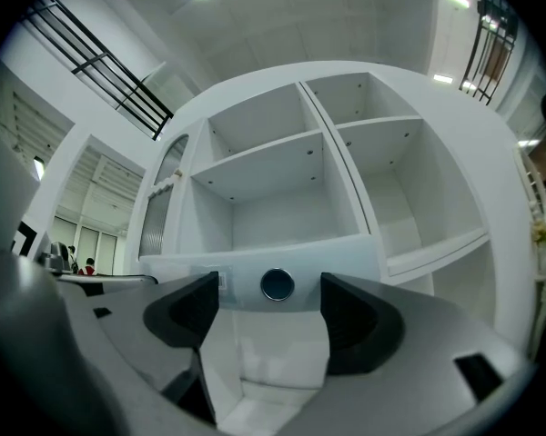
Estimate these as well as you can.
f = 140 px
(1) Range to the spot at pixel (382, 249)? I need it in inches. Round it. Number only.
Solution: 6
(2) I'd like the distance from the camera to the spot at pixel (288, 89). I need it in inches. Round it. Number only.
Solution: 16
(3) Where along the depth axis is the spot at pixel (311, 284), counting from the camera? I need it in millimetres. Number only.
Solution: 93
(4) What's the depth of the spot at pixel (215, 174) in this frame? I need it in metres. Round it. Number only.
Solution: 0.38
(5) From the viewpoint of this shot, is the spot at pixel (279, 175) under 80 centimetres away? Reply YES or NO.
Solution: YES
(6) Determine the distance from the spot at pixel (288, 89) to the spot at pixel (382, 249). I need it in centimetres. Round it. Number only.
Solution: 59
